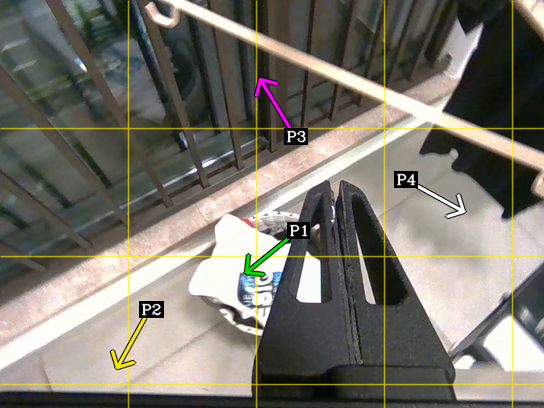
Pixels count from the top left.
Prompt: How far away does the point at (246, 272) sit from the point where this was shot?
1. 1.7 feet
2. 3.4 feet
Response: 2

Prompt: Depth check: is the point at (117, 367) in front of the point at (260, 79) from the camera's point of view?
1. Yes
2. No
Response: 2

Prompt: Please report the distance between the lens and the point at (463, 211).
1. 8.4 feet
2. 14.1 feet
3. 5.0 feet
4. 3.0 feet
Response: 3

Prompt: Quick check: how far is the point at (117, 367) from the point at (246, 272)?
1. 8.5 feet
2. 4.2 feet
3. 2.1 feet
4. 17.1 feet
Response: 3

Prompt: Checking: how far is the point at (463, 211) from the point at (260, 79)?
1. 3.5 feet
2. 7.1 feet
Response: 1

